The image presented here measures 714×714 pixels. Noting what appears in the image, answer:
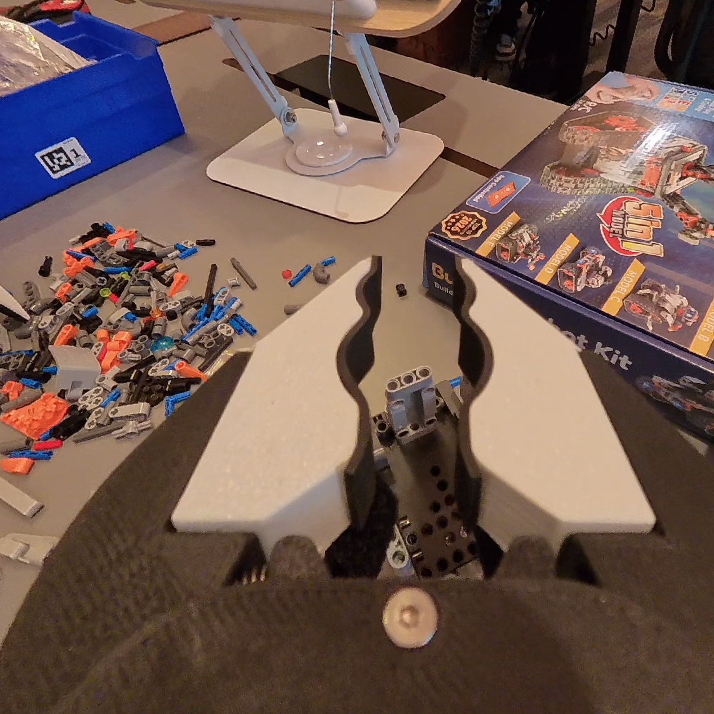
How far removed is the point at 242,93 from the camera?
614 mm

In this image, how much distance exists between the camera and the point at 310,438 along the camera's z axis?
78 mm

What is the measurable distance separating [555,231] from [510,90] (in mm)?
357

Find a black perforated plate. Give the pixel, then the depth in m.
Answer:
(438, 519), 0.230 m

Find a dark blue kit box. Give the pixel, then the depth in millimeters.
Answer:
[666, 232], 260 millimeters

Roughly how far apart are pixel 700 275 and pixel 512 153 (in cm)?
26.5

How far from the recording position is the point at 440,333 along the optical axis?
0.323 m

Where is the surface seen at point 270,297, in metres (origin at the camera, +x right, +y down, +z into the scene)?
(-0.064, -0.052, 0.373)

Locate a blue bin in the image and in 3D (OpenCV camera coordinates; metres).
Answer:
(22,138), at (-0.314, -0.215, 0.462)

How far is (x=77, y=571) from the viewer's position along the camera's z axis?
0.216 ft

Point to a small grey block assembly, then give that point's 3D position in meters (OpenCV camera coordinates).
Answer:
[408,402], at (0.028, 0.020, 0.224)

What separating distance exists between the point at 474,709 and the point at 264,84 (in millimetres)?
541

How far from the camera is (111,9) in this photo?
82.1cm

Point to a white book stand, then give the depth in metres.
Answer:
(327,168), 0.458 metres

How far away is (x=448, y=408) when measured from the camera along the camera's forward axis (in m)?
0.252

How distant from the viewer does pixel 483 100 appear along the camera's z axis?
51.5 centimetres

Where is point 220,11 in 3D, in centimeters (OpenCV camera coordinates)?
(-10.8, -28.4, 35.6)

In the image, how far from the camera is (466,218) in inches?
11.76

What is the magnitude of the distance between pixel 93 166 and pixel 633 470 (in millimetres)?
604
